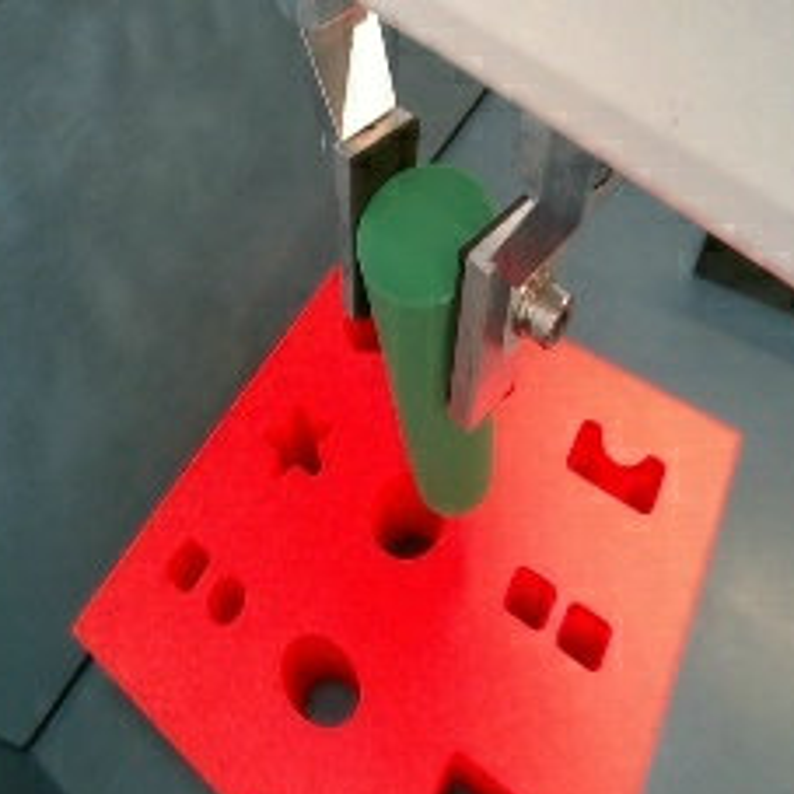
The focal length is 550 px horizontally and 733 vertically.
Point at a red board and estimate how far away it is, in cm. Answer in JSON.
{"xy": [522, 655], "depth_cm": 22.7}
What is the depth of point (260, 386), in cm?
30.1
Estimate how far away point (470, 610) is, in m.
0.238
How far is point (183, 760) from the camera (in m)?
0.267
